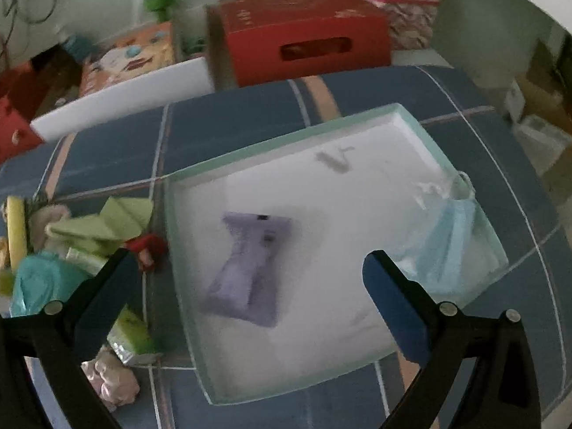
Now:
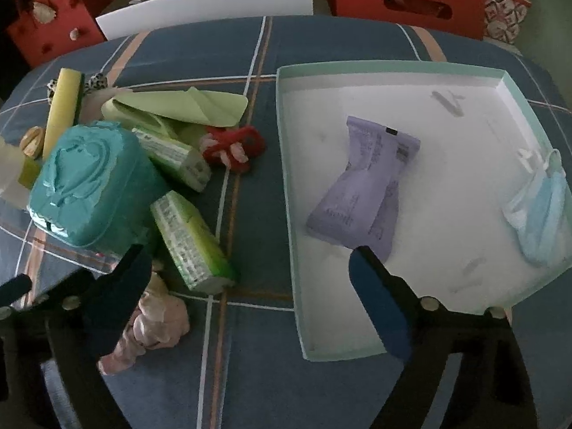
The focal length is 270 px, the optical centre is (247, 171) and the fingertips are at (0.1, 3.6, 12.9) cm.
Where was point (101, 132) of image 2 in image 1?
[45, 263]
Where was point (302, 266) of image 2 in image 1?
[203, 338]
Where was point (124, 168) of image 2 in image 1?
[65, 290]
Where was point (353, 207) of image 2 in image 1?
[230, 292]
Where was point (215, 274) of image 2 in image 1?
[138, 353]
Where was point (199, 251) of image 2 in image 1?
[124, 339]
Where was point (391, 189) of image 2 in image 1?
[260, 273]
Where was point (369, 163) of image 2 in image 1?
[238, 256]
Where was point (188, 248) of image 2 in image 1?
[118, 337]
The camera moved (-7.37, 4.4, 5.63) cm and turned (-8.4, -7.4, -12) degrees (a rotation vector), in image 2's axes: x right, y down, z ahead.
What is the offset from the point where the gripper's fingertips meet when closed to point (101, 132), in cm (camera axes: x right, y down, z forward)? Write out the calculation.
In image 1: (45, 263)
Lens distortion: too large to triangulate
Estimated depth ~ 16.0 cm
Right of the camera ~ -9.7 cm
Down from the camera ~ -2.6 cm
Offset = (right, down, depth) - fingertips = (-9.7, -2.6, 16.0) - (0.1, 3.6, 12.9) = (-9.8, -6.2, 3.1) cm
Between the fingers? no
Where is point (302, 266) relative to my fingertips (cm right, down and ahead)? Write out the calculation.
In image 1: (203, 338)
Lens distortion: too large to triangulate
Estimated depth ~ 17.6 cm
Right of the camera ~ 3.8 cm
Down from the camera ~ 6.5 cm
Offset = (right, down, depth) - fingertips = (3.8, 6.5, 17.6) - (0.1, 3.6, 12.9) = (3.7, 2.9, 4.7) cm
Between the fingers? no
